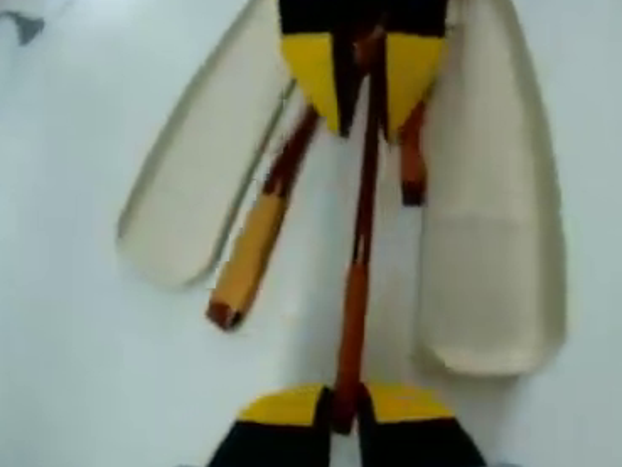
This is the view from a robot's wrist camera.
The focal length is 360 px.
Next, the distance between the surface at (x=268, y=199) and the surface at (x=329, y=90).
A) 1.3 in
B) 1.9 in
B)
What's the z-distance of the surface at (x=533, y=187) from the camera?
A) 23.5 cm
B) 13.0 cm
B)
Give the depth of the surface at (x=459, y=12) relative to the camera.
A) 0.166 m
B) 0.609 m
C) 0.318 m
A)
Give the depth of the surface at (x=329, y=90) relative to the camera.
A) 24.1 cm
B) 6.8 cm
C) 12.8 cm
C)
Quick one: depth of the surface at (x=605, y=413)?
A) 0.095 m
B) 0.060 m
A)
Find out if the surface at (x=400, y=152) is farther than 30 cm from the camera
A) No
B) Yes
A)
